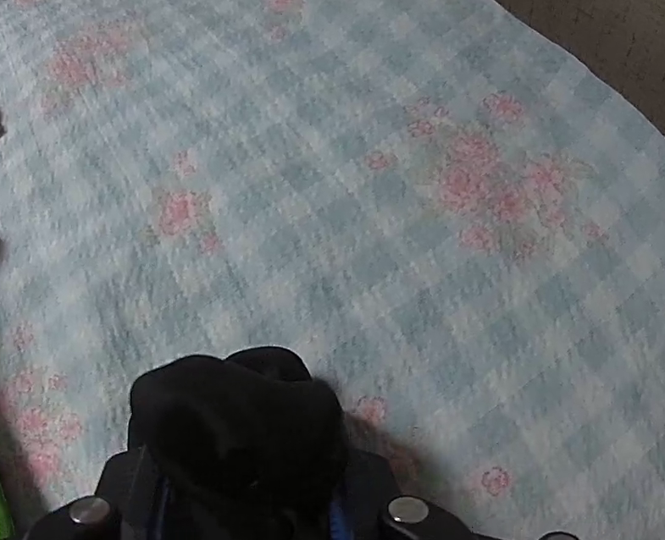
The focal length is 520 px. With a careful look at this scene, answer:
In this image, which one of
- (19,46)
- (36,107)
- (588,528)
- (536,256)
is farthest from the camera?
(19,46)

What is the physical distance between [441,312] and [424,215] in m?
0.029

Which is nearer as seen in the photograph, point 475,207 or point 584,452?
point 584,452

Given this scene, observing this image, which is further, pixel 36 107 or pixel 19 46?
pixel 19 46

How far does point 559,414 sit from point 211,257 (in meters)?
0.108

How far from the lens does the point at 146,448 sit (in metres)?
0.092

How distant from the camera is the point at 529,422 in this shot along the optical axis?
12.3 centimetres

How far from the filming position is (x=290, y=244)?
15.0 cm

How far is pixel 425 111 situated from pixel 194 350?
0.339ft

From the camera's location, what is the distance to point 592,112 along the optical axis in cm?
14.7

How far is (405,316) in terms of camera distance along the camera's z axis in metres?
0.138

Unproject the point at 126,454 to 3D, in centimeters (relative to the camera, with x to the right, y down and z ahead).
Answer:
(-4.0, 3.7, 9.2)

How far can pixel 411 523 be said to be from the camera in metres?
0.078

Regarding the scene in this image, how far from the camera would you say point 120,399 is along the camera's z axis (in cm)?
13.6

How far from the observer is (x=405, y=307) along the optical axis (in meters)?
0.139

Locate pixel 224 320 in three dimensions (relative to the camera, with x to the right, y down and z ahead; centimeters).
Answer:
(-3.0, 1.4, 14.3)

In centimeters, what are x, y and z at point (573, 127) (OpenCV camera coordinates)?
(7.7, -4.4, 14.7)

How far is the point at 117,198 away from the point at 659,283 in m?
0.173

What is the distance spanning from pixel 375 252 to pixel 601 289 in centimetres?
6.6

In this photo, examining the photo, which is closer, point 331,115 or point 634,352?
point 634,352

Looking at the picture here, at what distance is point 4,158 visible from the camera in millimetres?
180

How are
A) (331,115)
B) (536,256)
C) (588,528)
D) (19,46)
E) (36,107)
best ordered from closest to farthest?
(588,528), (536,256), (331,115), (36,107), (19,46)

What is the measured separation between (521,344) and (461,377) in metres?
0.019
